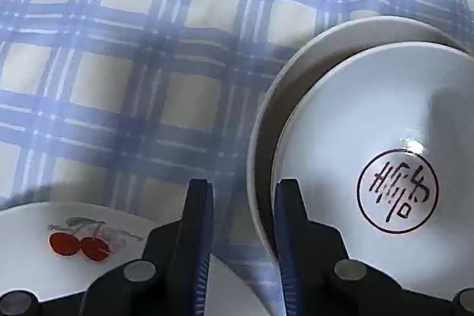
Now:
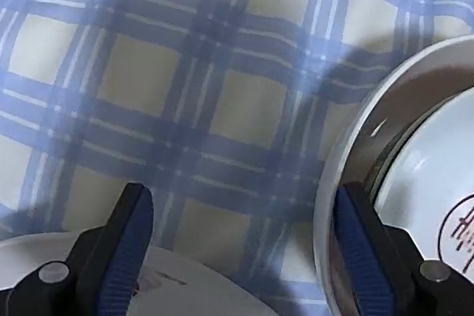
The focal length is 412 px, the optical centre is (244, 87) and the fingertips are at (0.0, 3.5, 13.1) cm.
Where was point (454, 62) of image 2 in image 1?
[355, 44]
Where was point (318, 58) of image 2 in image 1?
[248, 57]
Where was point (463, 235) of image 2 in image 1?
[380, 189]
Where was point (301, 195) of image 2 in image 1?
[239, 169]
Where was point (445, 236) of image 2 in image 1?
[363, 191]
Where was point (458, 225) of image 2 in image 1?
[374, 180]
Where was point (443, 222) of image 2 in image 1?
[359, 178]
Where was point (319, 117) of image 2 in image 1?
[252, 105]
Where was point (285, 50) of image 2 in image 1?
[218, 53]
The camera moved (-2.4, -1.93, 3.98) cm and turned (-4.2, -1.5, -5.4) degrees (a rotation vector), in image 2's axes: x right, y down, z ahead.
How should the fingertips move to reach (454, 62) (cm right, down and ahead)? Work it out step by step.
Match in image 1: (355, 44)
Lens distortion: too large to triangulate
Depth by eye ≈ 14.1 cm
Right of the camera ≈ 7.9 cm
Down from the camera ≈ -0.9 cm
Offset = (right, down, depth) - fingertips = (7.9, -0.9, 14.1) - (0.0, 3.5, 13.1) = (7.9, -4.4, 1.0) cm
Between the fingers? no
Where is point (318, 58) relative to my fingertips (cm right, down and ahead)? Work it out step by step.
Match in image 1: (248, 57)
Lens distortion: small
Without the rotation = (248, 57) rotated by (4.2, 1.5, 5.4) degrees = (263, 27)
Disparity in x = 263 - 318 = -55 px
Pixels from centre = 263 - 244 = 19 px
Depth = (focal length × move right - pixels from centre × move ahead) / disparity = (412 × (-2.4) - 19 × 3.98) / (-55) = (-988.8 - 75.62) / (-55) = -1064.42 / (-55) = 19.4 cm
Right of the camera = (x - centre x) × depth / focal length = (318 - 244) × 19.4 / 412 = 3.5 cm
Down from the camera = (y - centre y) × depth / focal length = (58 - 87) × 19.4 / 412 = -1.4 cm
Offset = (right, down, depth) - fingertips = (3.5, -1.4, 19.4) - (0.0, 3.5, 13.1) = (3.5, -4.9, 6.3) cm
Between the fingers? no
